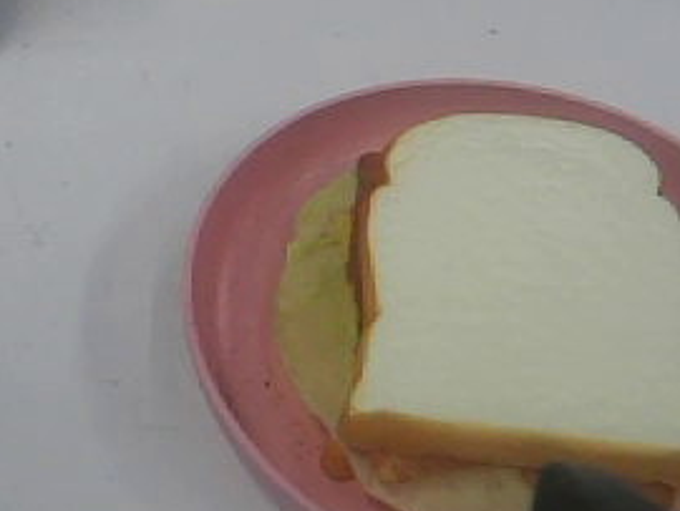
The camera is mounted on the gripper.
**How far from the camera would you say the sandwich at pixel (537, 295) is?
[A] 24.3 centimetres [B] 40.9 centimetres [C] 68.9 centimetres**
B

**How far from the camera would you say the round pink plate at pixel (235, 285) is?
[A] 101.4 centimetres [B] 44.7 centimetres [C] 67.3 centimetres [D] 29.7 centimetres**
B

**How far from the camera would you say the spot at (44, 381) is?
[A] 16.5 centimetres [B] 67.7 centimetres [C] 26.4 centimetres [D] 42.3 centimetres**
D

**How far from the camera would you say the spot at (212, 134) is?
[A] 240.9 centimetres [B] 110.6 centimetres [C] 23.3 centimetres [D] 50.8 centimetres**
D

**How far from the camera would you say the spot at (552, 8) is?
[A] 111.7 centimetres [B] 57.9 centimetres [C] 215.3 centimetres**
B

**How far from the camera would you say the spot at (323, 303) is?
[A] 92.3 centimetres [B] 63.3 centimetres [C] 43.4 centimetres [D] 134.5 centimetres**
C

